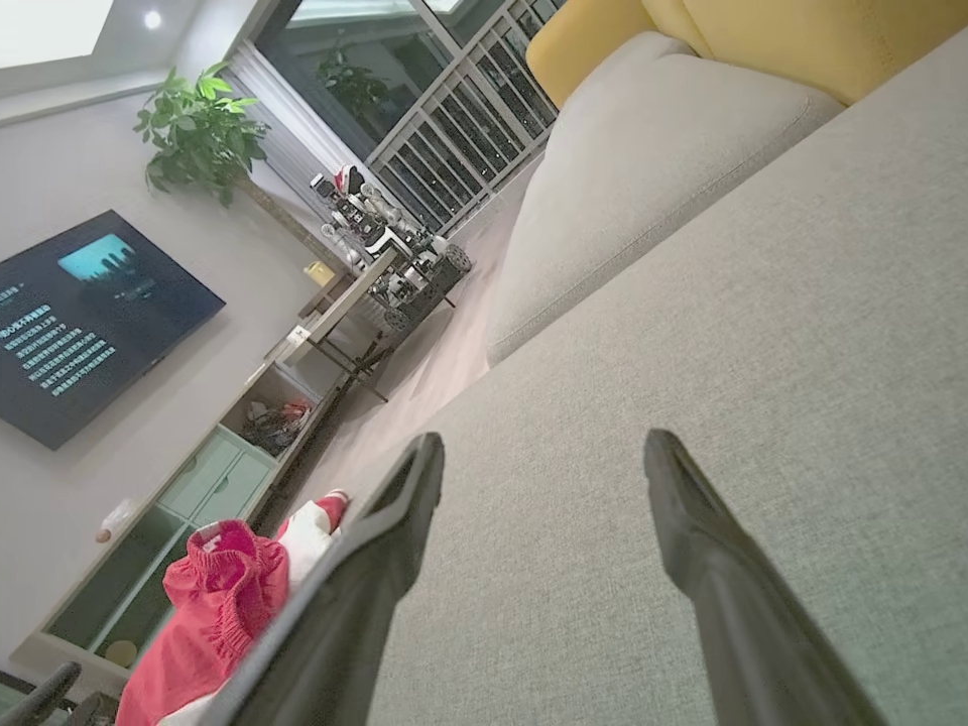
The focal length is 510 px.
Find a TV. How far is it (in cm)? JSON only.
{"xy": [50, 322], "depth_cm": 210.7}
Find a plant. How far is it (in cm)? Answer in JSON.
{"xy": [201, 132], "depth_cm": 314.2}
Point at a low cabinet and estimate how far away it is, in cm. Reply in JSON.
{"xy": [191, 495], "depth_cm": 197.7}
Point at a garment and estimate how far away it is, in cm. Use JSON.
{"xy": [211, 596], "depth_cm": 42.5}
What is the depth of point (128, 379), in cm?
223.5
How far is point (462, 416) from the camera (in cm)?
48.6
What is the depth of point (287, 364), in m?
2.432
